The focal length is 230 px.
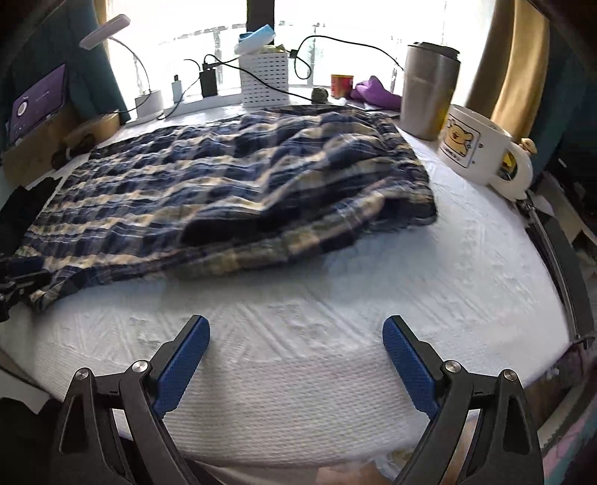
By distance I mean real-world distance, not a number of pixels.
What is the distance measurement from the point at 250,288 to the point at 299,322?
36 millimetres

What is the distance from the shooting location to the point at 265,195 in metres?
0.152

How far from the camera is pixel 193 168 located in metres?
0.200

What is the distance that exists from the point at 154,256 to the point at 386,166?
0.179 m

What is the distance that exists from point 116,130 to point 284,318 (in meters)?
0.637

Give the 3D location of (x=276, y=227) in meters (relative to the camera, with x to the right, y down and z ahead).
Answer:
(-0.012, -0.017, 0.140)

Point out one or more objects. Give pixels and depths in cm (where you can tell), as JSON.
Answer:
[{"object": "bear mug", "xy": [481, 153]}, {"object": "white basket", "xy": [265, 78], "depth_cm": 33.8}, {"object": "steel tumbler", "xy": [429, 89], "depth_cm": 22.5}]

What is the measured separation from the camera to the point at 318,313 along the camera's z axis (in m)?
0.125

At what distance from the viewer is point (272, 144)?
20.2 cm

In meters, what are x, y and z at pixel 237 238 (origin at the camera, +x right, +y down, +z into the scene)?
(-0.035, -0.011, 0.137)

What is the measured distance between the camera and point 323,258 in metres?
0.148

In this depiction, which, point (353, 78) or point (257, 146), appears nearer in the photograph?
point (257, 146)

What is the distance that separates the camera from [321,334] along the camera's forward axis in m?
0.117

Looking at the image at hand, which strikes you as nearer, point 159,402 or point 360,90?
point 159,402

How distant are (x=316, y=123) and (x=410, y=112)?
0.662ft

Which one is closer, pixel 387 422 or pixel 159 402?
pixel 159 402

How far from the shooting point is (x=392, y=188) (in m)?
0.137

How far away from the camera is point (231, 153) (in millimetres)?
214
